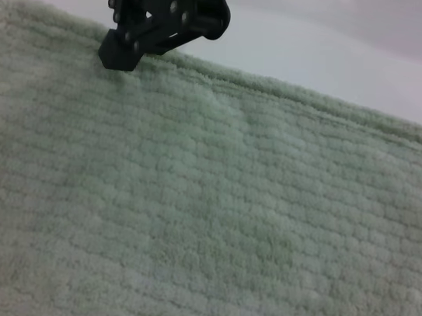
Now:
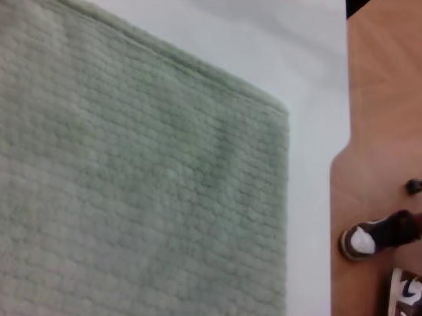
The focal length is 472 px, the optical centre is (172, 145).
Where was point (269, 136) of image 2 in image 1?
out of view
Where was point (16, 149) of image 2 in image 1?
[215, 283]
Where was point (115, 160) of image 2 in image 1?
[338, 284]
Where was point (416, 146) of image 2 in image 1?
out of view
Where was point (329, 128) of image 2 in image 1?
out of view
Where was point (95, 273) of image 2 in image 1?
out of view
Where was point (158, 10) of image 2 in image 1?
[346, 68]
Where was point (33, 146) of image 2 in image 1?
[234, 276]
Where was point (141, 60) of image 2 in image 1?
[341, 138]
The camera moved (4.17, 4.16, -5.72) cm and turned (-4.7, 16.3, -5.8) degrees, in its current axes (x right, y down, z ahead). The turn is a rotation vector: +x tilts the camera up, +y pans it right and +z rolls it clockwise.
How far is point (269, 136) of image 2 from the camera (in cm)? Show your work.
Match in image 1: out of view, so can't triangulate
Estimated depth: about 38.0 cm
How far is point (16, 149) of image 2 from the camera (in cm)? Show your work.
Match in image 1: (215, 283)
Lens distortion: small
Corrected for the turn = (215, 283) rotated by (4.7, -16.3, 5.8) degrees = (68, 241)
Parallax in y = 241 - 149 = 92 px
Pixels from centre = 241 - 145 = 96 px
Depth = (focal length * move down - pixels from centre * move ahead) / parallax = (472 * 4.16 - 96 * (-5.72)) / 92 = (1963.52 - (-549.12)) / 92 = 2512.64 / 92 = 27.3 cm
